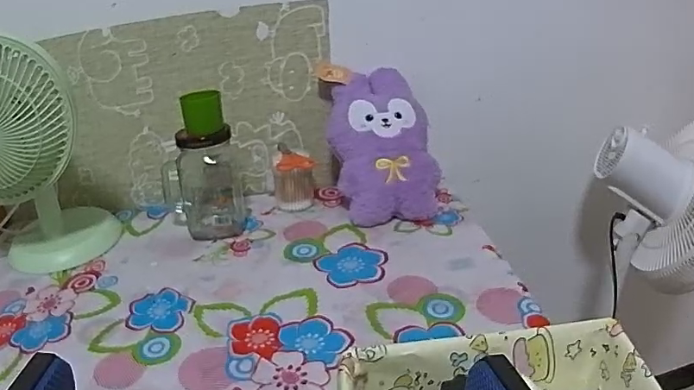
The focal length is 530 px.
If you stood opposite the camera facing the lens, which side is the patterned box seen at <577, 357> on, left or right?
left

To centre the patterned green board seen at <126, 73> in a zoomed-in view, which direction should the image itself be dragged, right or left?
right

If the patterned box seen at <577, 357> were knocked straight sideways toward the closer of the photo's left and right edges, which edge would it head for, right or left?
right

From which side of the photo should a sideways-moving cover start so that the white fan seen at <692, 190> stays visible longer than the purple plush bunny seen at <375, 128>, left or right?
left

